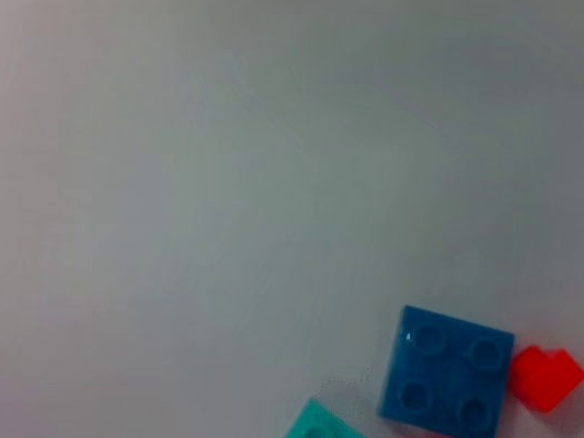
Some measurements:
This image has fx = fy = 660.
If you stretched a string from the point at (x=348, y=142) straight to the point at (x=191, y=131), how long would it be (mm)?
Approx. 50 mm
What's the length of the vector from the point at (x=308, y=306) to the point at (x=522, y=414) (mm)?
Approx. 67 mm
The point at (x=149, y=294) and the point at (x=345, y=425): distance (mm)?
Approx. 69 mm
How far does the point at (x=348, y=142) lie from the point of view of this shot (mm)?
Approx. 209 mm
